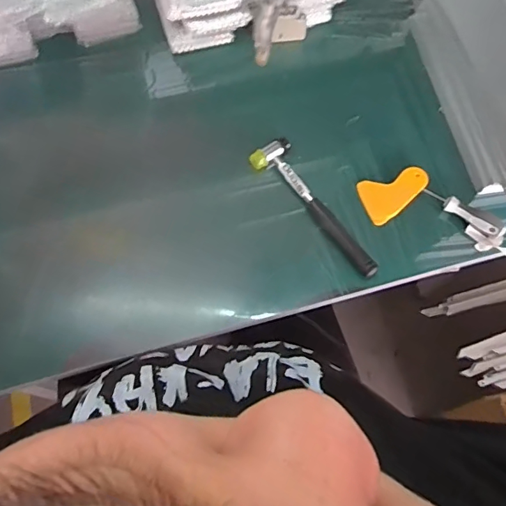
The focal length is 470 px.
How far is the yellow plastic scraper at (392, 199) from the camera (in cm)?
68.8
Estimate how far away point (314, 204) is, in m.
0.66
